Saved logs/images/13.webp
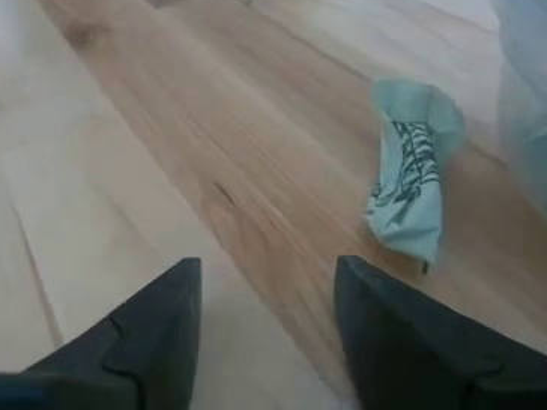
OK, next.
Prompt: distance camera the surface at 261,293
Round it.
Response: about 0.10 metres

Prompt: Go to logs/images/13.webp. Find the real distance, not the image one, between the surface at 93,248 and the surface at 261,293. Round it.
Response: about 0.04 metres

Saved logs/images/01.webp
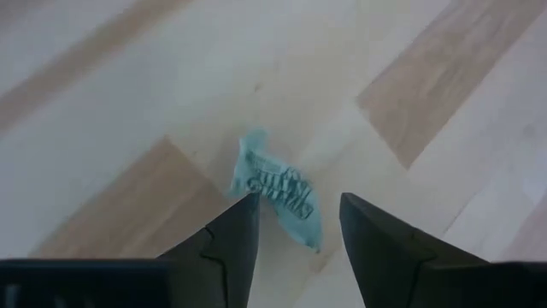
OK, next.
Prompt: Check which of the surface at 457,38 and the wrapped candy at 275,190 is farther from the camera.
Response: the surface at 457,38

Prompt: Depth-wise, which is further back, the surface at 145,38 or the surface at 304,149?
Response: the surface at 304,149

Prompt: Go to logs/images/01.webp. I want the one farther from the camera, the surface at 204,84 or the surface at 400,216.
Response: the surface at 400,216

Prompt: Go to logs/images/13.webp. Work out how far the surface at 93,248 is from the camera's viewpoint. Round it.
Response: about 0.11 metres

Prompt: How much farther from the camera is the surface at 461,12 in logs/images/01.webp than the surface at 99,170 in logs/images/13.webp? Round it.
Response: 0.03 metres

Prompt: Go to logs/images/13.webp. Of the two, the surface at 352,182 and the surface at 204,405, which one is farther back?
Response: the surface at 352,182

